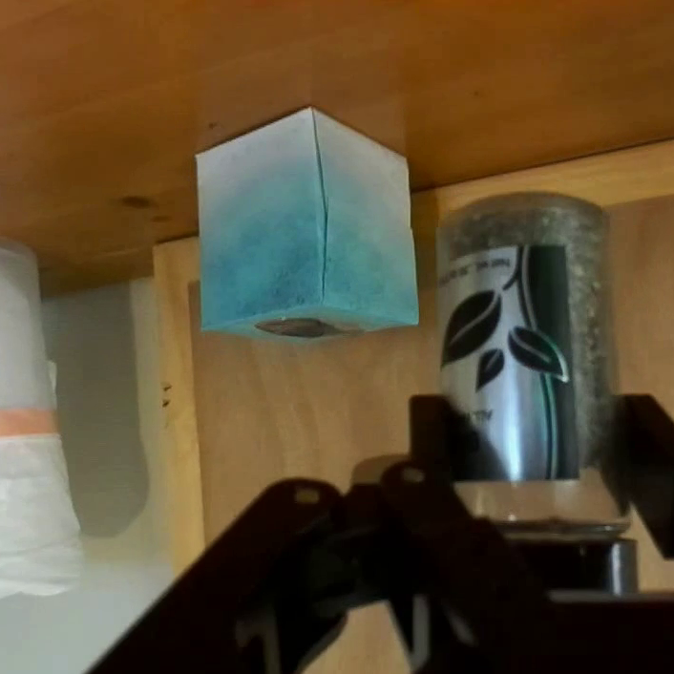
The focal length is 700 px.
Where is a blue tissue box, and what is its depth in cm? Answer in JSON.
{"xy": [307, 236], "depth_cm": 43.3}
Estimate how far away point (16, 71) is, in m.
0.374
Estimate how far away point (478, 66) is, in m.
0.404
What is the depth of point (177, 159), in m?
0.501
